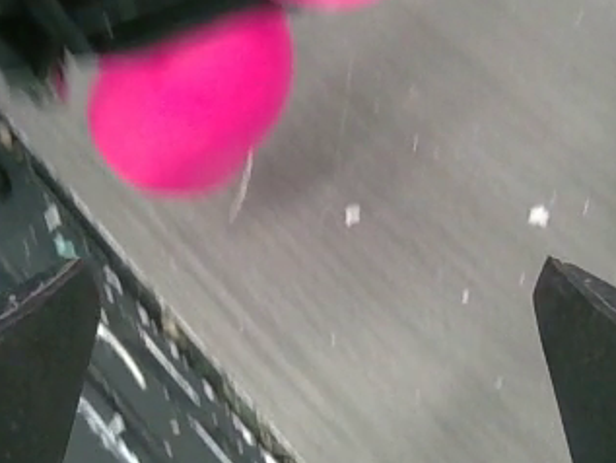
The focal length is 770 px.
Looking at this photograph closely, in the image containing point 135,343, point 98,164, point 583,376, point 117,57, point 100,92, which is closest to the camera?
point 583,376

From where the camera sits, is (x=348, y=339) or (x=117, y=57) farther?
(x=348, y=339)

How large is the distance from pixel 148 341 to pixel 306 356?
3.61 inches

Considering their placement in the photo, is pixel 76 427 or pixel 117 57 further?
pixel 76 427

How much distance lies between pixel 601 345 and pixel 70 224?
40.0 cm

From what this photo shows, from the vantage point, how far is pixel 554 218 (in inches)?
17.02

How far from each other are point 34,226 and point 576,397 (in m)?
0.403

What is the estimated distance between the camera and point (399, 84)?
1.523 ft

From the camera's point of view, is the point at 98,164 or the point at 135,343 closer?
the point at 135,343

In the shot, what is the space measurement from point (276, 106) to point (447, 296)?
0.557ft

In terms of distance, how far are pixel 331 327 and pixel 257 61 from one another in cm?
18.8

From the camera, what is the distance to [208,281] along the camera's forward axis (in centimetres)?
44.9

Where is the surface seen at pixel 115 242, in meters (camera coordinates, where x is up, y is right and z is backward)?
(-0.006, -0.115, -0.463)

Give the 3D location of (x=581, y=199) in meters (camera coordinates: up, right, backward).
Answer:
(0.018, 0.157, -0.433)

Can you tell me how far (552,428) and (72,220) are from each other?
30.1 centimetres

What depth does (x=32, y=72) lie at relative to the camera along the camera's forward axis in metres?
0.239

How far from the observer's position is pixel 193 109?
29.8cm

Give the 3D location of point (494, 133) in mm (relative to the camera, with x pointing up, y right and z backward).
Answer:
(58, 111, -449)

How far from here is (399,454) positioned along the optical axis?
0.413 meters

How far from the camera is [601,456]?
11.8 cm

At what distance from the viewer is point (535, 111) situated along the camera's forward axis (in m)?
0.449

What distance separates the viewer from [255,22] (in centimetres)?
27.9

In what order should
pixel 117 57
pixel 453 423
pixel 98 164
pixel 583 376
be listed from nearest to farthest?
pixel 583 376 < pixel 117 57 < pixel 453 423 < pixel 98 164
